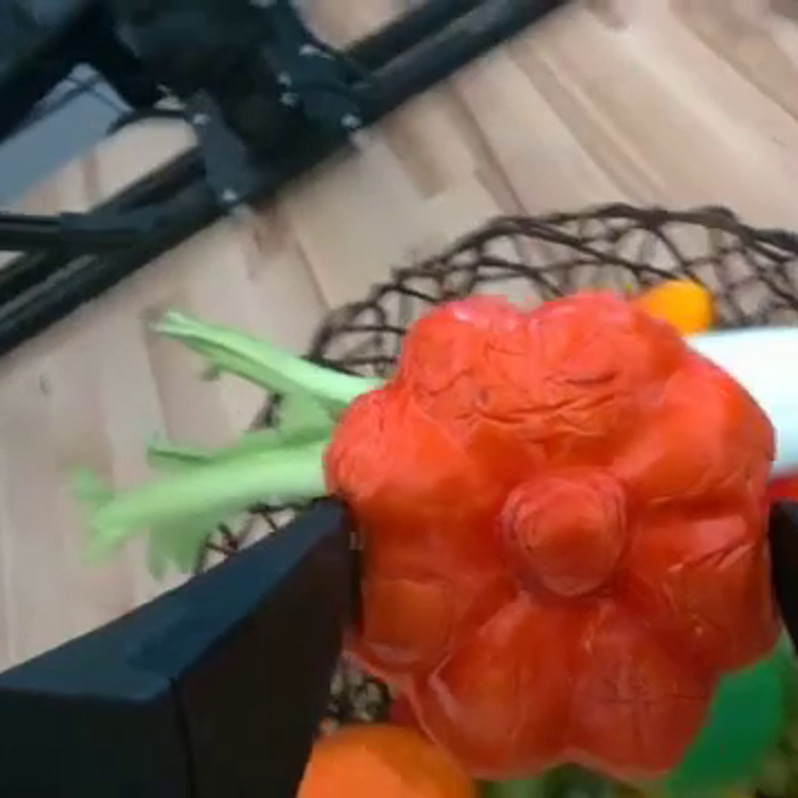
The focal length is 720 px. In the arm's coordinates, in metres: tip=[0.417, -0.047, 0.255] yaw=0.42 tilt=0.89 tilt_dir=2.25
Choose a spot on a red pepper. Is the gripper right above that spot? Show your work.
Red pepper: pixel (561, 533)
Where the gripper would land: (572, 526)
Offset right in the picture ≈ 0.002 m
Offset up in the picture ≈ -0.006 m
Picture right, in the arm's axes = (cos(yaw), sin(yaw)) = (cos(0.42), sin(0.42)) = (0.913, 0.408)
Picture up, in the arm's axes = (-sin(yaw), cos(yaw)) = (-0.408, 0.913)
Move = offset right × picture right + offset up × picture up = 0.002 × (0.913, 0.408) + (-0.006) × (-0.408, 0.913) = (0.004, -0.005) m
New position = tip + move = (0.417, -0.047) + (0.004, -0.005) = (0.421, -0.052) m
Length of the move = √(0.004² + (-0.005)²) = 0.006 m
Lined up (within 0.02 m)? 0.006 < 0.02, so yes
